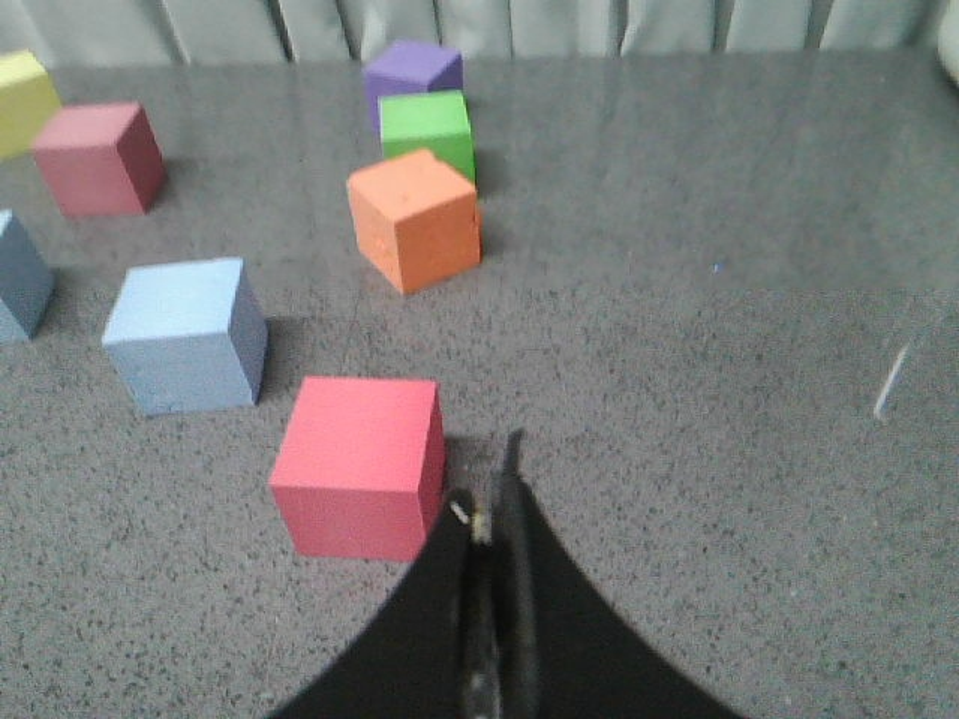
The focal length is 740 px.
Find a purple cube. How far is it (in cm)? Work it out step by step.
Location: (411, 66)
Edges: (367, 98), (454, 51)
Size in pixels = sqrt((454 - 367)^2 + (98 - 51)^2) = 99 px
Real size ≈ 7.9 cm
Distance = focal length * real size / size in pixels = 740 * 7.9 / 99 = 59.1 cm
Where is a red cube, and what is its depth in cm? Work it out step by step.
Location: (98, 158)
Edges: (95, 105), (102, 215)
Size in pixels = sqrt((102 - 95)^2 + (215 - 105)^2) = 110 px
Real size ≈ 7.9 cm
Distance = focal length * real size / size in pixels = 740 * 7.9 / 110 = 53.1 cm
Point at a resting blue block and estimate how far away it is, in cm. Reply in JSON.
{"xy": [24, 276], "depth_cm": 45.4}
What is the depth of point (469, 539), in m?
0.097
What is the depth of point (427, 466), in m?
0.316
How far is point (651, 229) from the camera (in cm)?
50.8
